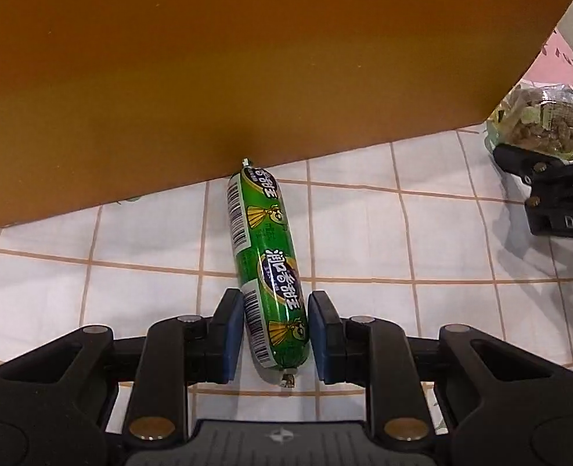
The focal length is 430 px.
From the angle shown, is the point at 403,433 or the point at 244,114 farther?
the point at 244,114

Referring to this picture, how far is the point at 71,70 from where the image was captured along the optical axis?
114mm

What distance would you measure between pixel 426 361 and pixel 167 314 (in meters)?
0.111

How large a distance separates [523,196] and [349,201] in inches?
4.57

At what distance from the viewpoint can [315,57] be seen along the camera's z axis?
0.151 metres

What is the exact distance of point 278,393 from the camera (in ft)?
0.545

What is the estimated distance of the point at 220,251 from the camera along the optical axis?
18.8 centimetres

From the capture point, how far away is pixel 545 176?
0.619 ft

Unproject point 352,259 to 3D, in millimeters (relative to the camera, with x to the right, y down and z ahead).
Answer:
(30, 12, 198)

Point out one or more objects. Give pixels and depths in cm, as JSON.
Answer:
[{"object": "bag", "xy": [543, 122], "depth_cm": 23.5}, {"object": "green sausage stick", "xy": [270, 271], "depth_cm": 15.4}, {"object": "orange box", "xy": [221, 73], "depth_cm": 14.1}]

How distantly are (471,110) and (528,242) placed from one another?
0.085 metres

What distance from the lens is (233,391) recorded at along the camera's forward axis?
163 mm

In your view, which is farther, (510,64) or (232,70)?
(510,64)

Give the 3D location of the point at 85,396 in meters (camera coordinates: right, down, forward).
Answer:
(-0.039, 0.033, 0.074)

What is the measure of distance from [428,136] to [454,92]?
0.039 meters

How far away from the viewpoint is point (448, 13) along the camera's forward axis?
150 mm

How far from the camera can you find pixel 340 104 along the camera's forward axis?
0.606 feet
